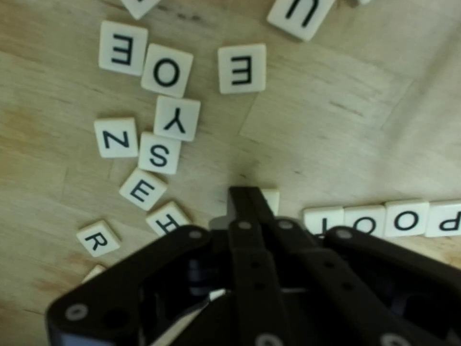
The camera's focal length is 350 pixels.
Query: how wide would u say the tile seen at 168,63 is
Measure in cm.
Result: 1.9 centimeters
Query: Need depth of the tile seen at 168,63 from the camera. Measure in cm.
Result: 14.3 centimeters
